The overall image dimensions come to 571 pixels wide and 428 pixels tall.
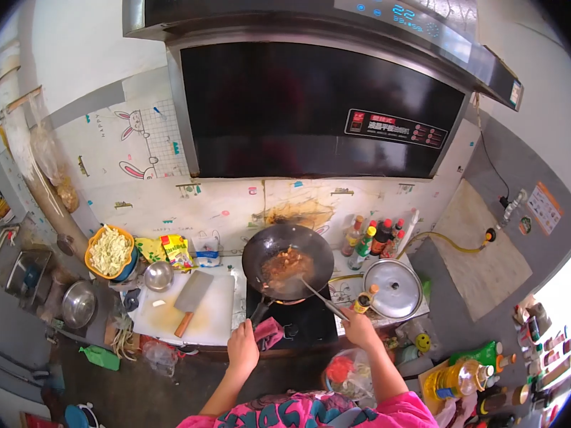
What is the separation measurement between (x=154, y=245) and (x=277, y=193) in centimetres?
57.5

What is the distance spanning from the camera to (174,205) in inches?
30.26

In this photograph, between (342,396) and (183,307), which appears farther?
(183,307)

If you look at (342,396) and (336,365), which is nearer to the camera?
(342,396)

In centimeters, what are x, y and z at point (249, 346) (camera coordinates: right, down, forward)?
(-8.3, 31.3, 44.7)

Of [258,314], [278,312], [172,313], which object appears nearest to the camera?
[258,314]

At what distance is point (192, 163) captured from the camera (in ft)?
1.924

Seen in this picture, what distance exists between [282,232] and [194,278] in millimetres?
456

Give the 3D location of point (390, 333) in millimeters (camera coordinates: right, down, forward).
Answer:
(680, 743, 1131)

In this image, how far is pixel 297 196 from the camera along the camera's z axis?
2.704 feet

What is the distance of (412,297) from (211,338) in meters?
0.819

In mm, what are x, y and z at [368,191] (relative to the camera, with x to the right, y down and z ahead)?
(337, -91, 845)

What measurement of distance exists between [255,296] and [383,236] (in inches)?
25.59

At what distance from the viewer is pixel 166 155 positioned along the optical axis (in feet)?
2.029

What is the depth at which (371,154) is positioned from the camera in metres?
1.520

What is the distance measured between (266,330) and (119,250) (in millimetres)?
690

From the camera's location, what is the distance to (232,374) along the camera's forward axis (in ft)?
1.261

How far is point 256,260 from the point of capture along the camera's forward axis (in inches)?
29.92

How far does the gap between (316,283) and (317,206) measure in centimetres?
31.2

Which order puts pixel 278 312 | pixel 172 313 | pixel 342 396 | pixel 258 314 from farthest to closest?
1. pixel 278 312
2. pixel 172 313
3. pixel 258 314
4. pixel 342 396

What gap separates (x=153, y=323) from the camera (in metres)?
0.714

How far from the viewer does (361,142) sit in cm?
155.4

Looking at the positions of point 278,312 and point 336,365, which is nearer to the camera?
point 336,365
